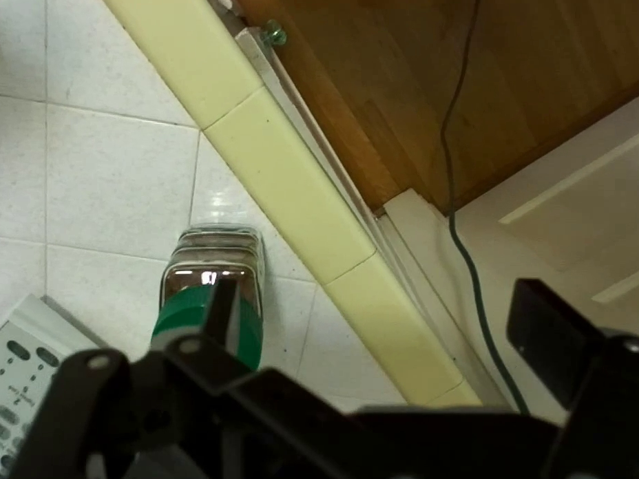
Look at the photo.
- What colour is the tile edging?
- The tile edging is pale yellow.
- From where this photo was taken, how far away is the surface at [401, 187]?
- 51.4 in
- Given 30 in, is the white tiled counter @ [122, 178] nearer the camera than that?
- yes
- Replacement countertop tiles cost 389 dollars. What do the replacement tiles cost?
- The replacement tiles cost 389 dollars.
- Tell me how far into the scene the surface at [244, 372] sits, measured from the camera.
- 3.9 in
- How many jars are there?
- There is one jar.
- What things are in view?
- Jar, tiled counter, cable, wooden floor, white panel, perforated grey object, black gripper
